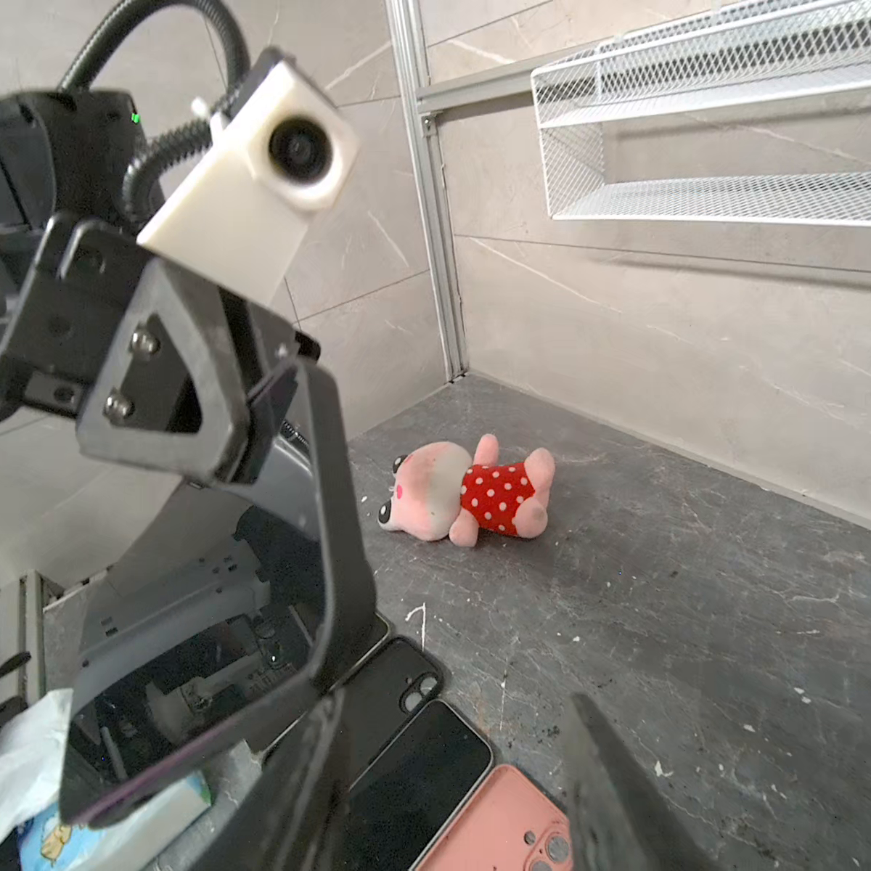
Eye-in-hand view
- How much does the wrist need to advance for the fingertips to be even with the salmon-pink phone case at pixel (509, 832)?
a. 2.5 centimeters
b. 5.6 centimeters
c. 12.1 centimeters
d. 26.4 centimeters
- c. 12.1 centimeters
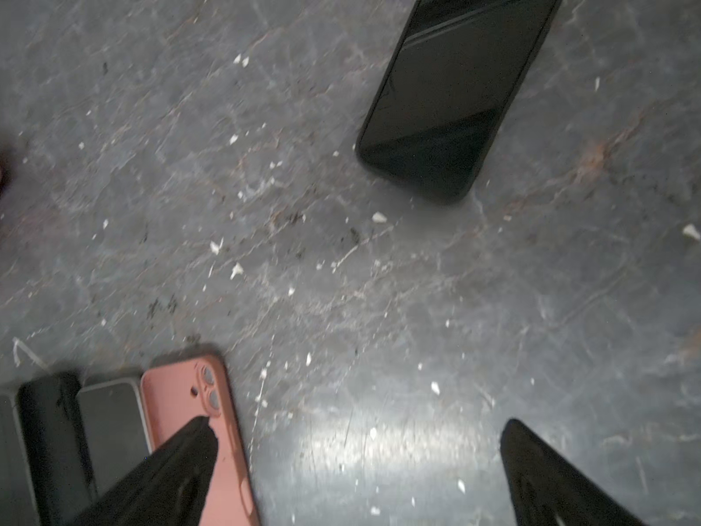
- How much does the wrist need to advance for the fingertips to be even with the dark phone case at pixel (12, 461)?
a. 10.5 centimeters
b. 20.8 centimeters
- a. 10.5 centimeters
